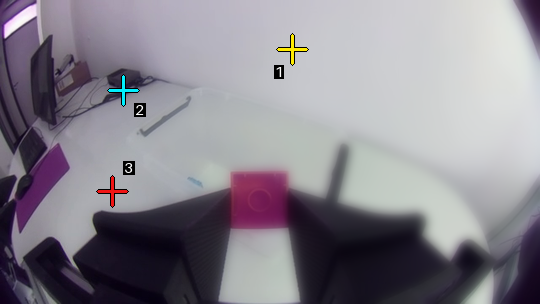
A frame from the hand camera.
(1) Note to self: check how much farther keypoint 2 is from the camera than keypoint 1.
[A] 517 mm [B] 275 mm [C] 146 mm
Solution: [B] 275 mm
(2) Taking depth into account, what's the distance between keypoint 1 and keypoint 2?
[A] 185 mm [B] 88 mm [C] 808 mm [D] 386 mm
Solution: [C] 808 mm
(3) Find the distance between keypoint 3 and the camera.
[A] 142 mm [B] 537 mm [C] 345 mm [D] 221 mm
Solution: [C] 345 mm
